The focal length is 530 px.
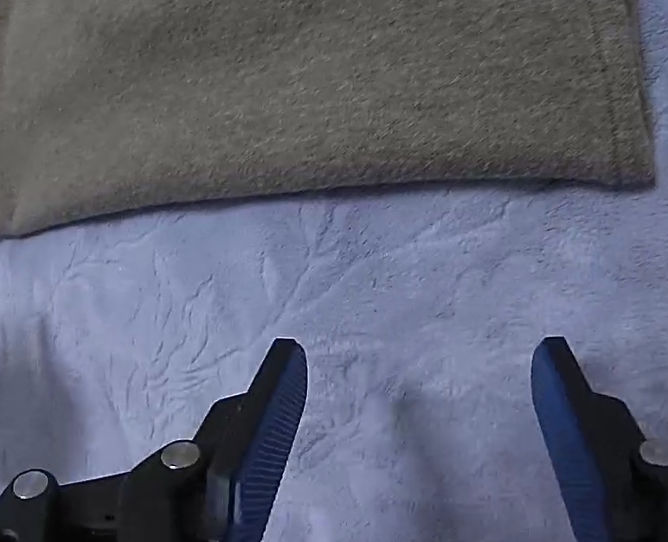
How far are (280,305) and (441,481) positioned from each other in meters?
0.082

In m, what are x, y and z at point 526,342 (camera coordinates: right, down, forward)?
(0.054, 0.021, 0.145)

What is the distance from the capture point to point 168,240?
0.224 metres

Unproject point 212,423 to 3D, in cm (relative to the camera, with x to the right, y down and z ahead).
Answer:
(-2.4, 2.9, 9.7)

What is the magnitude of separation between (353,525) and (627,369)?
0.109 m

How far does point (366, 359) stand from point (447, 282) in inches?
1.48

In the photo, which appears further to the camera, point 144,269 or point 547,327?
point 144,269

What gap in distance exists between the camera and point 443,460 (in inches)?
6.25

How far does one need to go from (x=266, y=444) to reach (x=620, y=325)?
9.9cm

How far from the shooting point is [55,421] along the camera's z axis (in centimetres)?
28.4

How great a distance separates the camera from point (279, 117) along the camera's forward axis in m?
0.185

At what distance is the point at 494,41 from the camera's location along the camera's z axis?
145 millimetres

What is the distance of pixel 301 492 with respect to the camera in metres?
0.189

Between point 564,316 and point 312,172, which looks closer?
point 564,316

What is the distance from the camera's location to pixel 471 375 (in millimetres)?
154

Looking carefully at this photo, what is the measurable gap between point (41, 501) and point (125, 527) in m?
0.019

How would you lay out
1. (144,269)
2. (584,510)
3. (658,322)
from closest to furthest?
(584,510) < (658,322) < (144,269)

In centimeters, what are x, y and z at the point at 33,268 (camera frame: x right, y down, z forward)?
(-18.7, 0.3, 29.4)

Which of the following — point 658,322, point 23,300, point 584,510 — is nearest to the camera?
point 584,510

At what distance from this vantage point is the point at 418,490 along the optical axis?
0.537 feet

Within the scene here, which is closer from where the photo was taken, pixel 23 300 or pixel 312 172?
pixel 312 172

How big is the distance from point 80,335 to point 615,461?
0.262 m

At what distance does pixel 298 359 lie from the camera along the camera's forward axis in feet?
0.411
